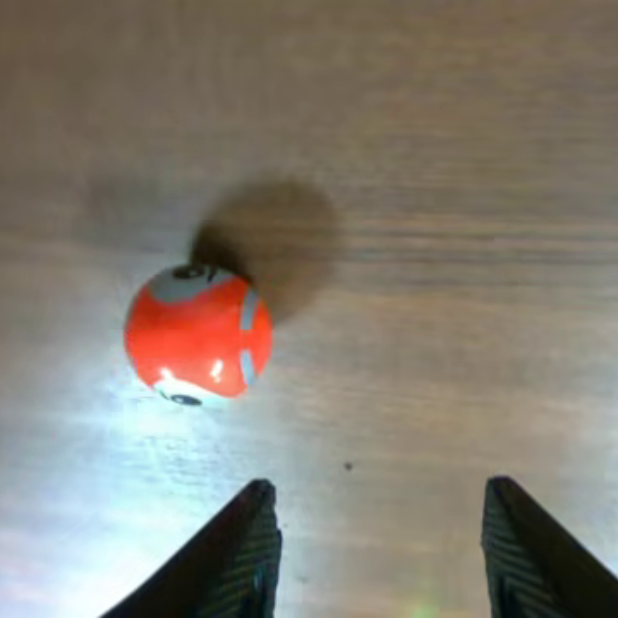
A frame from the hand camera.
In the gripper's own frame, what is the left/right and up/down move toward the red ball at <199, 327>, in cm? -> Left by 7.2 cm and down by 2.9 cm.
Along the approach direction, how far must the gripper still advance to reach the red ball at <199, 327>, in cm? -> 12.0 cm.
